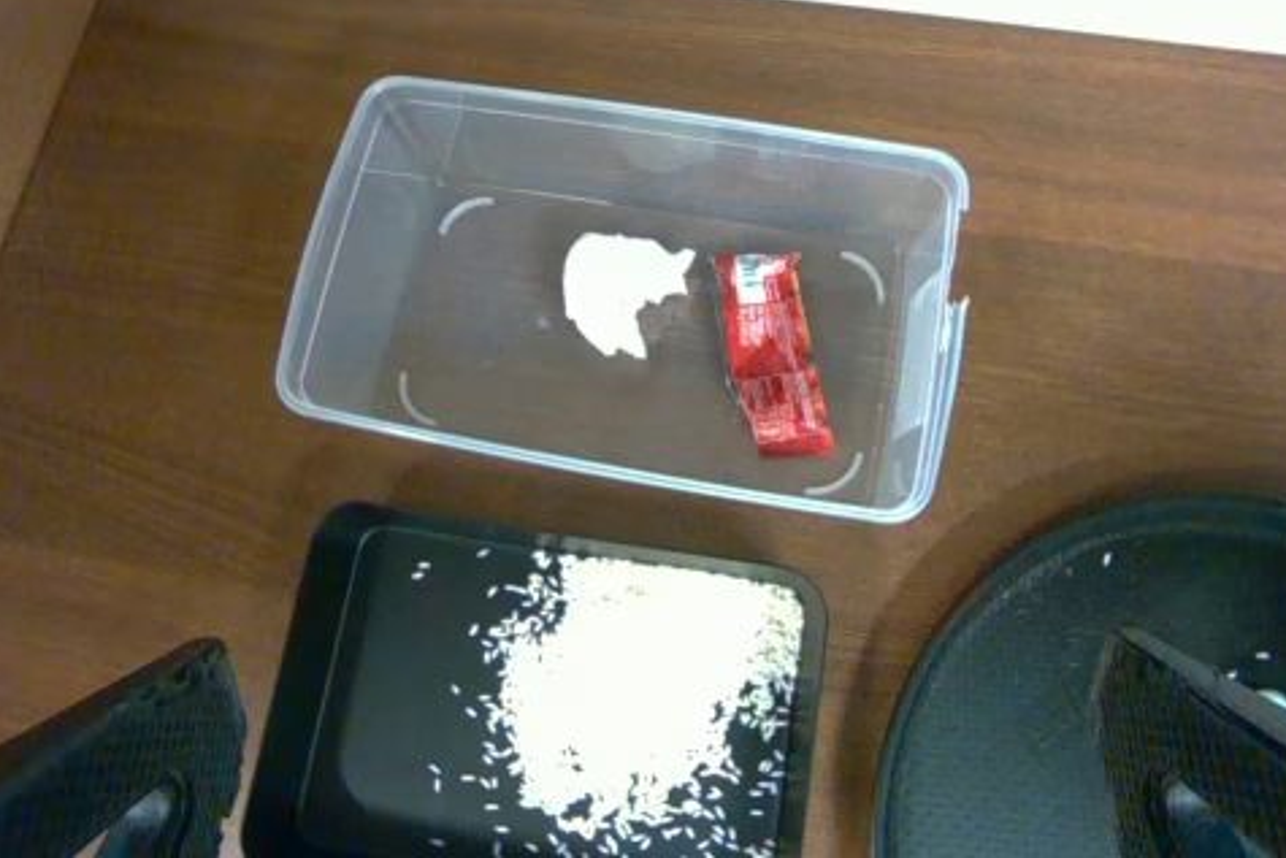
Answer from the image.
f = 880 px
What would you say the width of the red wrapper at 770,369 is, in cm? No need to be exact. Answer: 5 cm.
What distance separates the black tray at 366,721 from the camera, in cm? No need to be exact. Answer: 47 cm.
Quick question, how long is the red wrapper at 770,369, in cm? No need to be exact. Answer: 12 cm.
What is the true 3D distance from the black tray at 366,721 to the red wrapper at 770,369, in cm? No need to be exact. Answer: 29 cm.
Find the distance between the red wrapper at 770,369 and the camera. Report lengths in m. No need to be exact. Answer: 0.50 m.
